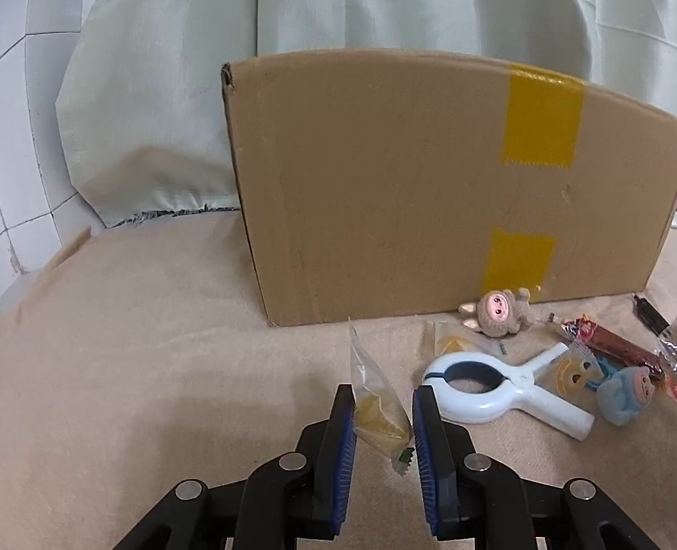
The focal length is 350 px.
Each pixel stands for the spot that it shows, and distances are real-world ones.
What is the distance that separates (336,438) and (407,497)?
0.070 m

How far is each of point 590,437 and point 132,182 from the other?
0.535 meters

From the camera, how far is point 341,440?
3.50 inches

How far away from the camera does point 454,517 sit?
0.061 meters

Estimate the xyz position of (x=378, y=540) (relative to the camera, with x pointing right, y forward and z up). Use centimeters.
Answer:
(1.3, 11.2, -10.8)

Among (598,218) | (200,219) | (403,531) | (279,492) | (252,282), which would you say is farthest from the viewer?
(200,219)

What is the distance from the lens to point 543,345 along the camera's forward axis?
0.198 metres

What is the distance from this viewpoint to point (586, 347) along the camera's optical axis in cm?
17.7

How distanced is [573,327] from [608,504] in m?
0.180

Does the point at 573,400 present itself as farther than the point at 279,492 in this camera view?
Yes

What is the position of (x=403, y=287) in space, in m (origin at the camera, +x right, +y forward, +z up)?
(0.041, 0.216, -0.008)

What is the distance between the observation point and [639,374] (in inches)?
5.34

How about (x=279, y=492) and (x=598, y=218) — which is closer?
(x=279, y=492)

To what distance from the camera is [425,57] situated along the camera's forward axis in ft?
0.471

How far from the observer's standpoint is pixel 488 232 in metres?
0.196

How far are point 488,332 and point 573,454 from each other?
9.4 centimetres

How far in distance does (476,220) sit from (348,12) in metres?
0.305

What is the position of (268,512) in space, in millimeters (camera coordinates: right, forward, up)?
(-17, 61, -50)

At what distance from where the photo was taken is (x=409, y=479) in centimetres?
13.5

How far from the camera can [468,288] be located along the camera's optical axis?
219 mm

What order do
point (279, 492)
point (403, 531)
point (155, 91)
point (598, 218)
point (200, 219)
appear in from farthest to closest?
point (200, 219)
point (155, 91)
point (598, 218)
point (403, 531)
point (279, 492)

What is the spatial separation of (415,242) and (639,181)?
0.175 meters

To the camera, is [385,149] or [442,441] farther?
[385,149]
